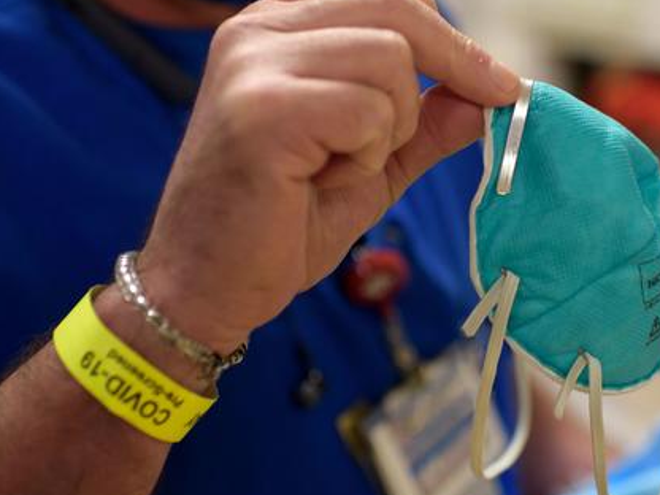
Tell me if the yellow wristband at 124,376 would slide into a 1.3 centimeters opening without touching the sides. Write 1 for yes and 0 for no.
0
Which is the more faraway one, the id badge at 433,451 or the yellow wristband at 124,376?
The id badge is further.
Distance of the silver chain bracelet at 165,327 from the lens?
Around 53.8 centimeters.
